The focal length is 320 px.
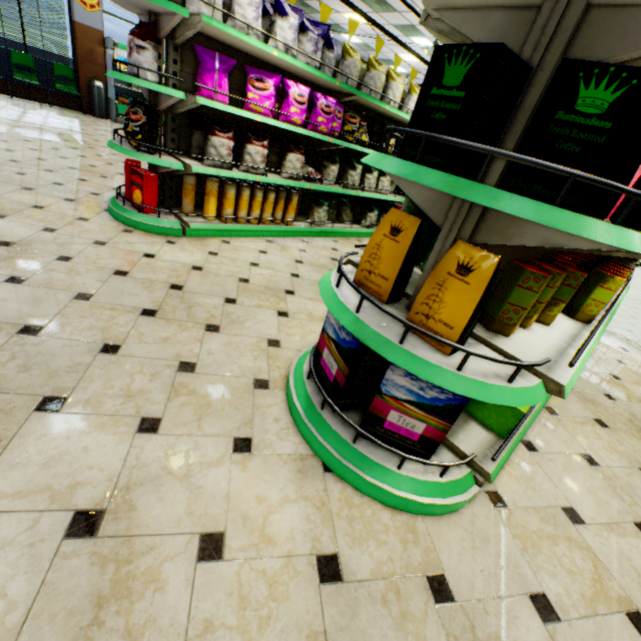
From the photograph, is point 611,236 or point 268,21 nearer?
point 611,236

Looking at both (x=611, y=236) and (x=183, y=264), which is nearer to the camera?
(x=611, y=236)

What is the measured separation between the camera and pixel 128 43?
112 inches

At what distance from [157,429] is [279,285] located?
1.89 m

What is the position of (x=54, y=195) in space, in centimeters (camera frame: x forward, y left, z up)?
(360, 298, 140)

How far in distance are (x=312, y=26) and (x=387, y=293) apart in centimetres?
365

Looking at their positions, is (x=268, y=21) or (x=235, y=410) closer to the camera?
(x=235, y=410)

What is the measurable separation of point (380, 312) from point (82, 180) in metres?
4.86

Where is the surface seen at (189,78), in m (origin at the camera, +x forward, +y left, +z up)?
(3.33, 1.36, 2.51)

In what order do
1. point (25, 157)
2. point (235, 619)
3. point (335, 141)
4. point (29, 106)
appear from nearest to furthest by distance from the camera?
point (235, 619)
point (335, 141)
point (25, 157)
point (29, 106)

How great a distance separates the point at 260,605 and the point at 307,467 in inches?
21.6

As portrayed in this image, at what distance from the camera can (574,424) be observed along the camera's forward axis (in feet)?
7.98

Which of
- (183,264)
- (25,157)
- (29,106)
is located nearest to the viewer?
(183,264)

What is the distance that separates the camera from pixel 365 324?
1.32m

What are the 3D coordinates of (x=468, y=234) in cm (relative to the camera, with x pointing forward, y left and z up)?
(129, -59, 34)

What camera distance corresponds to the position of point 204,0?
104 inches

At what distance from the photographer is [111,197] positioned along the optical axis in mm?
3736

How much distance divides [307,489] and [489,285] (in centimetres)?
114

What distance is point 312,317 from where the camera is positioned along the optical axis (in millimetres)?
2770

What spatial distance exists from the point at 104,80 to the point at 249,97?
1003 centimetres

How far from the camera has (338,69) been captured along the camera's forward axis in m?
4.07

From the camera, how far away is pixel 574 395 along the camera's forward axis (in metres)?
2.82

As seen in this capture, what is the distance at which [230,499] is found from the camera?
1311 millimetres
